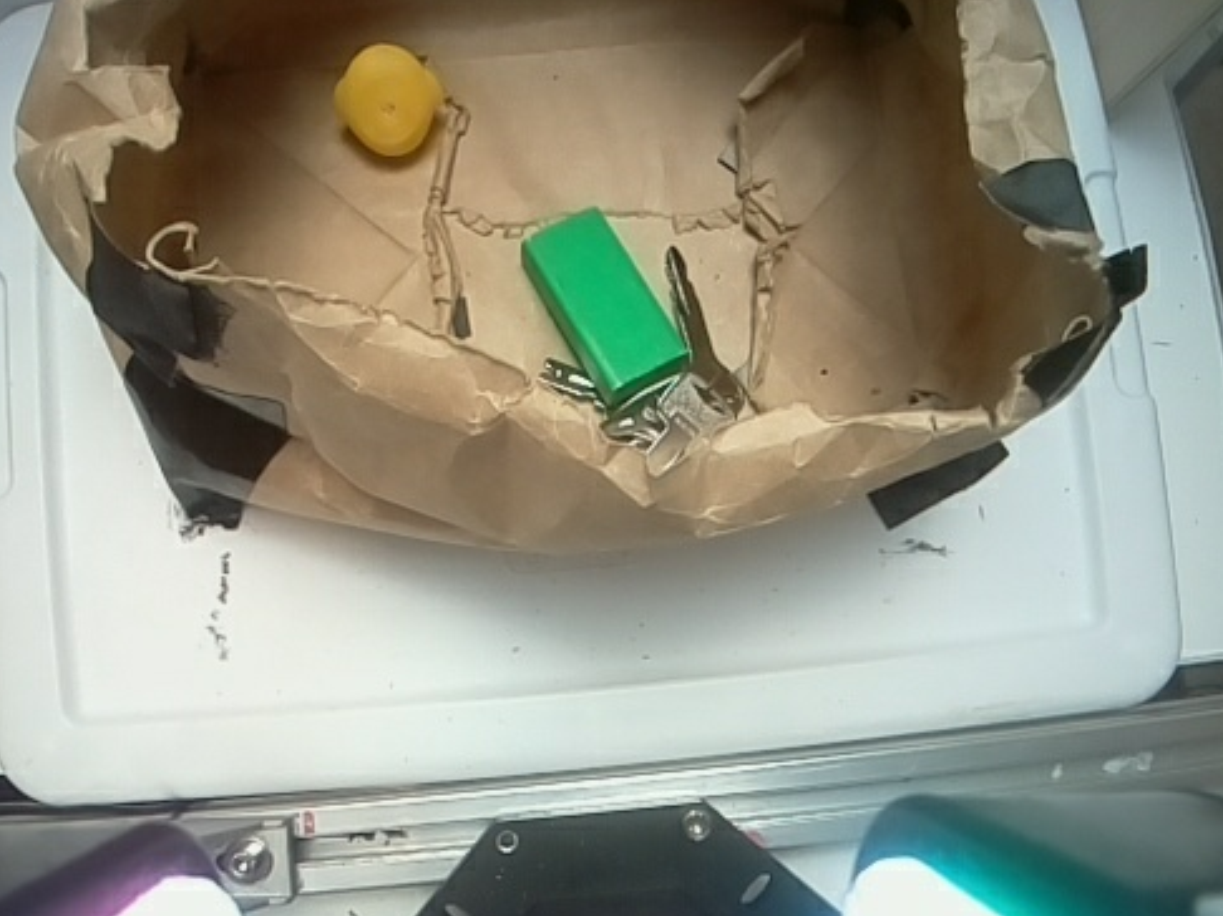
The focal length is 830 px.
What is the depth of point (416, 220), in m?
0.288
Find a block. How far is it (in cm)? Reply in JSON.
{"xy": [607, 315], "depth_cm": 26.7}
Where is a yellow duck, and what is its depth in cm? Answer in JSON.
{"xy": [386, 99], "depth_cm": 26.9}
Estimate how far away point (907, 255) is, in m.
0.275
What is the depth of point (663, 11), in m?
0.281
